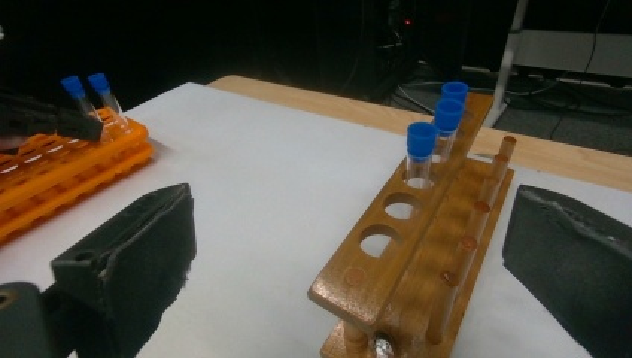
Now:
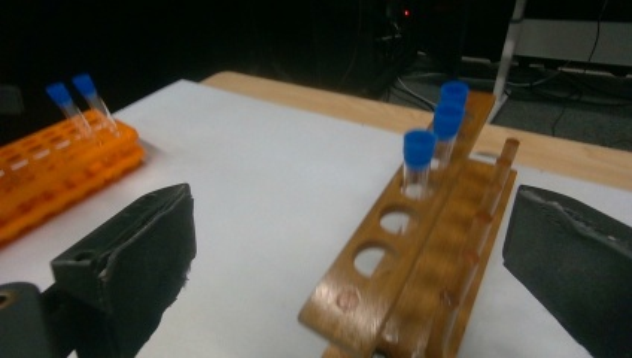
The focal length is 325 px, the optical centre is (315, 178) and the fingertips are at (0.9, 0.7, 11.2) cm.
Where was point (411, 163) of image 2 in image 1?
[414, 155]
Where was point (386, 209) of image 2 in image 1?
[390, 198]
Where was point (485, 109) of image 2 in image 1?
[483, 109]
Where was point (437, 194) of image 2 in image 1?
[438, 185]
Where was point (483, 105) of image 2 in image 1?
[482, 104]
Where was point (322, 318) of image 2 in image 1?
[331, 293]
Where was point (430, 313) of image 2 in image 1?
[430, 300]
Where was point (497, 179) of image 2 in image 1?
[494, 174]
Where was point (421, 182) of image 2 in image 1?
[422, 175]
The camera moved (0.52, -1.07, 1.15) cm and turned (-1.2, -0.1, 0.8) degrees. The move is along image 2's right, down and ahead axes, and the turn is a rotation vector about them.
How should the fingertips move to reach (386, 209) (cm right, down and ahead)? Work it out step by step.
Same point in image 1: (390, 198)
Lens distortion: small
With the camera's turn undone = (390, 198) rotated by (1.2, 0.1, -0.8) degrees = (391, 190)
Shift in y = 190 - 209 = -19 px
Pixels from centre = 190 - 178 = 12 px
Depth = (focal length * move down - pixels from centre * move ahead) / shift = (325 * (-1.07) - 12 * 1.15) / (-19) = (-347.75 - 13.8) / (-19) = -361.55 / (-19) = 19.0 cm
Right of the camera = (x - centre x) * depth / focal length = (386 - 315) * 19.0 / 325 = 4.2 cm
Down from the camera = (y - centre y) * depth / focal length = (209 - 178) * 19.0 / 325 = 1.8 cm
Offset = (right, down, depth) - fingertips = (4.2, 1.8, 19.0) - (0.9, 0.7, 11.2) = (3.3, 1.1, 7.8) cm
Would closing now pinch that exact spot? no
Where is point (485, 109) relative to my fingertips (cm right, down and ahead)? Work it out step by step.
Same point in image 1: (483, 109)
Lens distortion: small
With the camera's turn undone = (483, 109) rotated by (1.2, 0.1, -0.8) degrees = (483, 99)
Shift in y = 99 - 109 = -10 px
Pixels from centre = 99 - 178 = -79 px
Depth = (focal length * move down - pixels from centre * move ahead) / shift = (325 * (-1.07) - (-79) * 1.15) / (-10) = (-347.75 - (-90.85)) / (-10) = -256.9 / (-10) = 25.7 cm
Right of the camera = (x - centre x) * depth / focal length = (485 - 315) * 25.7 / 325 = 13.4 cm
Down from the camera = (y - centre y) * depth / focal length = (109 - 178) * 25.7 / 325 = -5.5 cm
Offset = (right, down, depth) - fingertips = (13.4, -5.5, 25.7) - (0.9, 0.7, 11.2) = (12.5, -6.2, 14.5) cm
Would closing now pinch that exact spot? no
